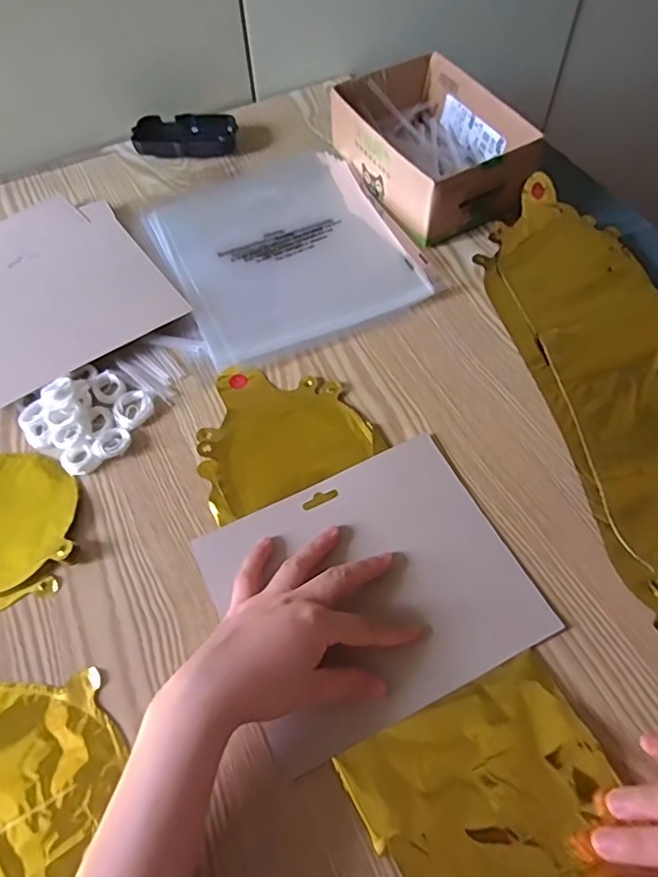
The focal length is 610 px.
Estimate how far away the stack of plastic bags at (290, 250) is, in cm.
57.5
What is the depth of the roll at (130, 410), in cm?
47.9
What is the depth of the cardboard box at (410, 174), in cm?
58.7
